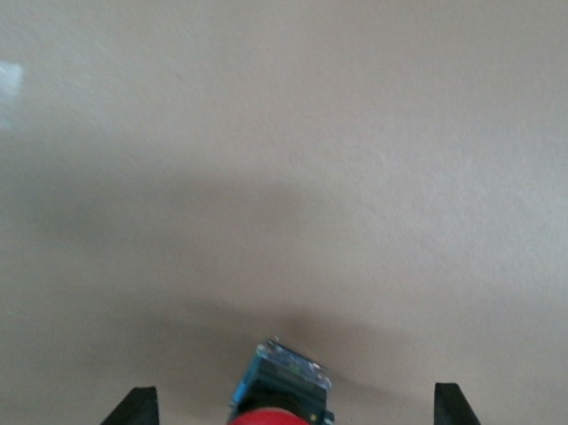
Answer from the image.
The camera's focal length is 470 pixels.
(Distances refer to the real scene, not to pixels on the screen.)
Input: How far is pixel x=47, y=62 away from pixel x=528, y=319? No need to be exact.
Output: About 26 centimeters apart.
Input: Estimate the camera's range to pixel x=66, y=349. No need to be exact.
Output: The depth is 23 centimeters.
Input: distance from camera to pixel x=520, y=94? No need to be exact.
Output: Estimated at 21 centimeters.
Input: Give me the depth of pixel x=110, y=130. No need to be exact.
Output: It's about 22 centimeters away.
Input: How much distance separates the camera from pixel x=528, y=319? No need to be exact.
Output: Roughly 21 centimeters from the viewpoint.
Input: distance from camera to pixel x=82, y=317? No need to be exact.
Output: I'd estimate 23 centimeters.
